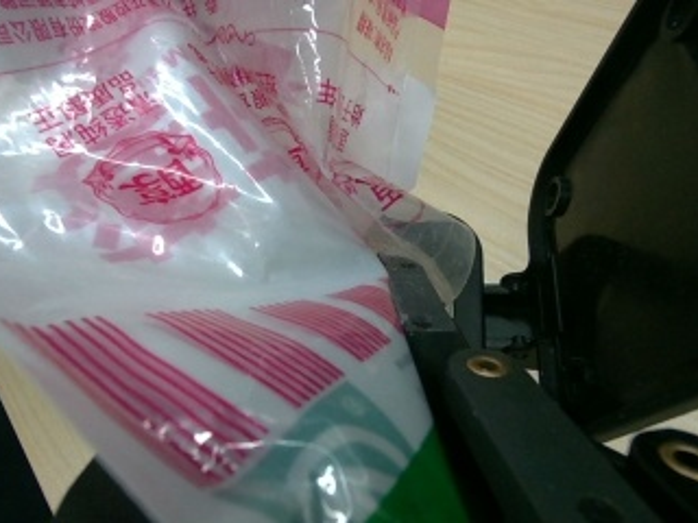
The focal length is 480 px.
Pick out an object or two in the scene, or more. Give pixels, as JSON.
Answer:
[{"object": "bag", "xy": [169, 219]}]

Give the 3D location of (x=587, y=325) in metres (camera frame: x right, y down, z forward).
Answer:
(0.041, 0.011, 0.084)

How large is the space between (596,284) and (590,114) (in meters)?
0.04

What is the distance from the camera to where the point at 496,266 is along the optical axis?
23.0 cm

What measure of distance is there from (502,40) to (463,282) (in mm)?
272

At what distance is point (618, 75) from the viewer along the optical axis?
9.7 centimetres

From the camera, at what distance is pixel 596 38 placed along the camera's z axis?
0.31m

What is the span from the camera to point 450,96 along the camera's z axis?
0.995 ft

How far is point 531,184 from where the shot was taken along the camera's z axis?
0.25 meters

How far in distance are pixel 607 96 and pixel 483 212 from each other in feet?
0.49

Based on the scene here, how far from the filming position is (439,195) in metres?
0.26

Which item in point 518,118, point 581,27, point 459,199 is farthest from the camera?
point 581,27

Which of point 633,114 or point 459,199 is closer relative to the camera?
point 633,114

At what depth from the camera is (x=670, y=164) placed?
70 millimetres

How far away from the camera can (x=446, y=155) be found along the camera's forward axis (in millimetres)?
275

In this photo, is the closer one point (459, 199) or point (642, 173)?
point (642, 173)

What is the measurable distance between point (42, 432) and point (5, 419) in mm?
108

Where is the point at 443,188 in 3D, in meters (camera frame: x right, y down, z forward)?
(0.051, -0.040, 0.262)
